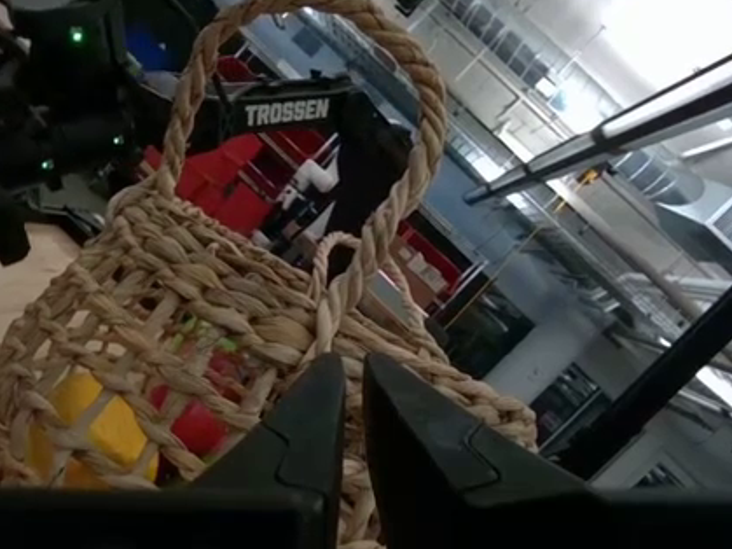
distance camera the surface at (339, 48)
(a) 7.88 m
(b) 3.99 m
(b) 3.99 m
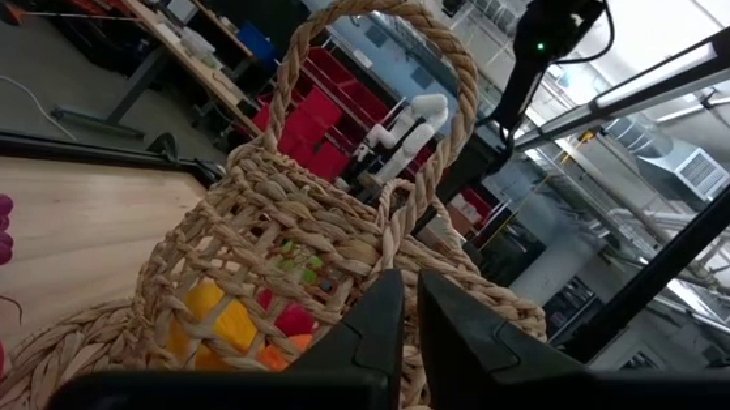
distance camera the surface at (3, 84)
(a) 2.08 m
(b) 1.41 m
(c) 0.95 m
(a) 2.08 m
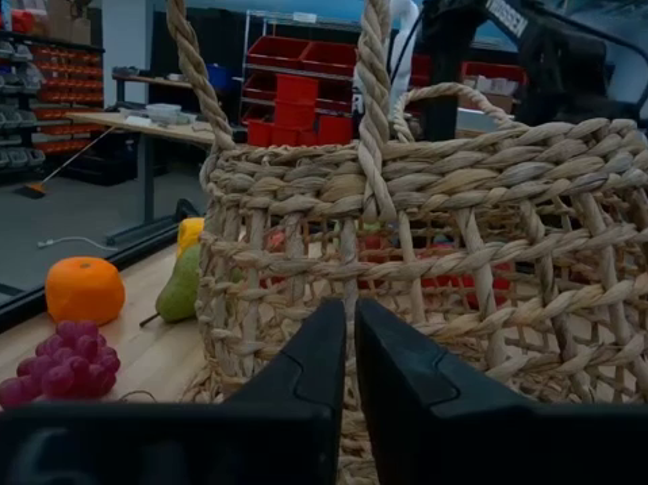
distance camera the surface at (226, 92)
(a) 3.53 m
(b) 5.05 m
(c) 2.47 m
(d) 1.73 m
(a) 3.53 m
